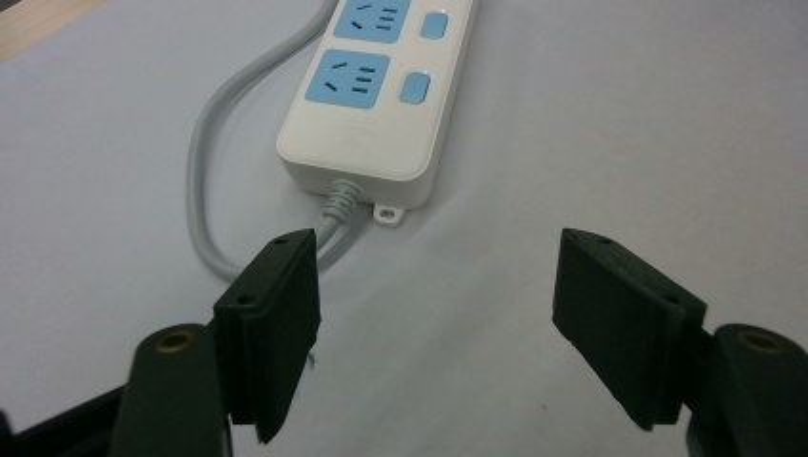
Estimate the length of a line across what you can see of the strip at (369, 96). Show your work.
Real size ≈ 7.2 cm
Opposite edges: (303, 80), (449, 117)
Size in the image = sqrt((449 - 303)^2 + (117 - 80)^2) = 151 px
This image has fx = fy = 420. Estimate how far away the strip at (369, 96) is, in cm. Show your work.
Depth = focal length * real size / size in the image = 420 * 7.2 / 151 = 20.0 cm
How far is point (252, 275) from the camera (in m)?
0.079
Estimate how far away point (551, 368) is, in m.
0.165
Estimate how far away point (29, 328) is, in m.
0.188
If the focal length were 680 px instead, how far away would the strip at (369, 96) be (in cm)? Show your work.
Depth = focal length * real size / size in the image = 680 * 7.2 / 151 = 32.4 cm
